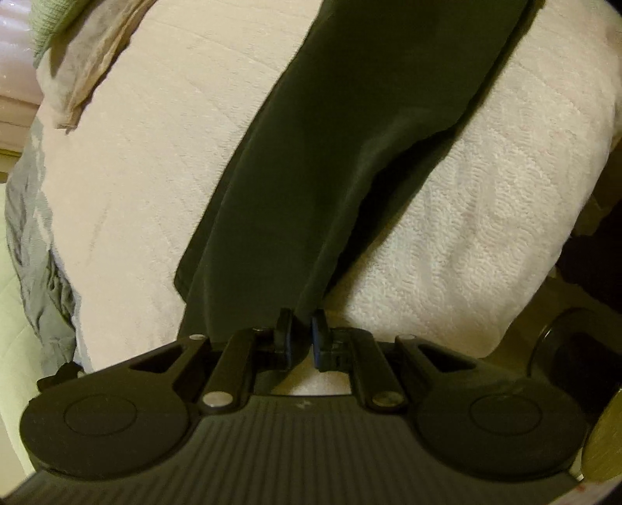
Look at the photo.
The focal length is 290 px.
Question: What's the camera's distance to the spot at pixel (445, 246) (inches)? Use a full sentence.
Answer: The distance between the lens and the spot at pixel (445, 246) is 7.9 inches.

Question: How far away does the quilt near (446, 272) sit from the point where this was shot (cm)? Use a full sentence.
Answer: The estimated depth of the quilt near (446, 272) from the camera is 19.9 centimeters.

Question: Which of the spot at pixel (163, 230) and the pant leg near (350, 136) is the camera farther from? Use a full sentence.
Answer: From the camera's viewpoint, the farther of the spot at pixel (163, 230) and the pant leg near (350, 136) is the spot at pixel (163, 230).

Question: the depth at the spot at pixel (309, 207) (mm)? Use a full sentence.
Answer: In this image, the depth of the spot at pixel (309, 207) is roughly 228 millimeters.

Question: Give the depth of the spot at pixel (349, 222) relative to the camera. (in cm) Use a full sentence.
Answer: The spot at pixel (349, 222) is at a depth of 20.5 centimeters.

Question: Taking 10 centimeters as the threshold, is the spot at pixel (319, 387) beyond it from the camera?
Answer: yes

